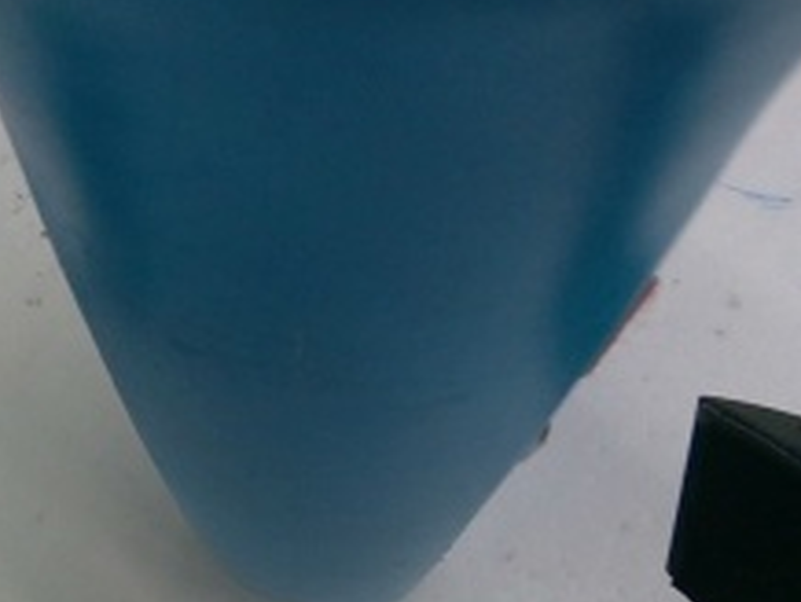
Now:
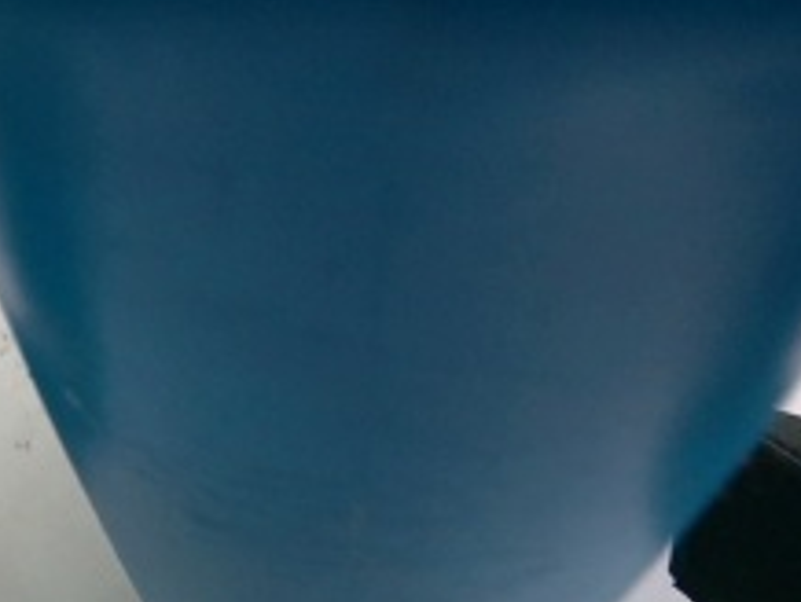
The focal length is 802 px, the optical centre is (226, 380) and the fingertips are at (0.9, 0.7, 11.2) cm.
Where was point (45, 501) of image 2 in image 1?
[53, 354]
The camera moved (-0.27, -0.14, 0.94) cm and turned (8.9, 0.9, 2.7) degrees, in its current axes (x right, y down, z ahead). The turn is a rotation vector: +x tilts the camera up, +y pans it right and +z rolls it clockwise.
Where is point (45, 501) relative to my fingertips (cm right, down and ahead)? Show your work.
In image 1: (53, 354)
Lens distortion: small
With the camera's turn undone = (53, 354) rotated by (-8.9, -0.9, -2.7) degrees = (40, 488)
Parallax in y = 488 - 501 = -13 px
Pixels from centre = 488 - 380 = 108 px
Depth = (focal length * move down - pixels from centre * move ahead) / parallax = (802 * (-0.14) - 108 * 0.94) / (-13) = (-112.28 - 101.52) / (-13) = -213.8 / (-13) = 16.4 cm
Right of the camera = (x - centre x) * depth / focal length = (45 - 226) * 16.4 / 802 = -3.7 cm
Down from the camera = (y - centre y) * depth / focal length = (501 - 380) * 16.4 / 802 = 2.5 cm
Offset = (right, down, depth) - fingertips = (-3.7, 2.5, 16.4) - (0.9, 0.7, 11.2) = (-4.6, 1.8, 5.2) cm
Is that point where the fingertips would close? no
